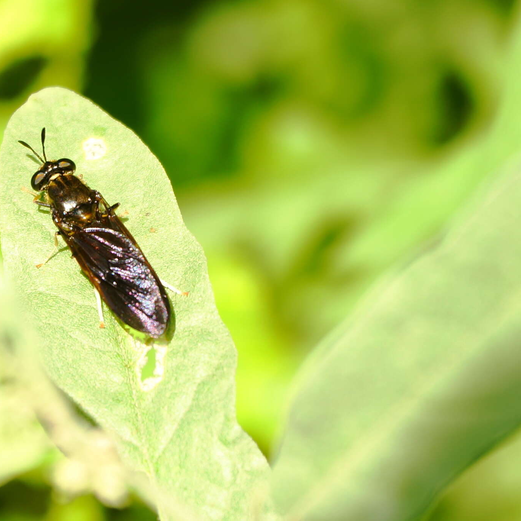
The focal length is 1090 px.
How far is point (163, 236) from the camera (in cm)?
6.9
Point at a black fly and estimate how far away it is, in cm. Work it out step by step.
Pixel: (102, 245)
Endpoints: (21, 141), (163, 333)
Apparent size = sqrt((163 - 21)**2 + (333 - 141)**2) = 239 px
Real size ~ 2.0 cm
Distance = focal length * real size / apparent size = 1090 * 2.0 / 239 = 9.1 cm
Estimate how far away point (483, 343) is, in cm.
5.8
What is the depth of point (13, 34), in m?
0.11
